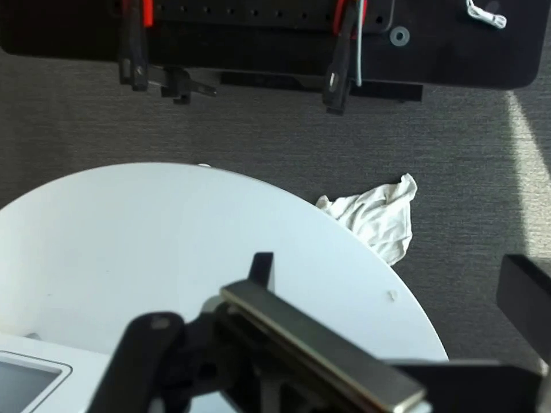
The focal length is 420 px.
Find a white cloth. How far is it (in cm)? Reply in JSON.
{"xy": [379, 220], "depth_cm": 137.8}
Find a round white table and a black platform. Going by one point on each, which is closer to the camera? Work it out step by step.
Round white table: pixel (158, 229), depth ≈ 67.6 cm
Black platform: pixel (451, 57), depth ≈ 43.3 cm
Comparison: 43.3 < 67.6
Answer: black platform
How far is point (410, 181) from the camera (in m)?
1.347
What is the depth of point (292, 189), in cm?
142.6
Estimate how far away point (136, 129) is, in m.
1.469
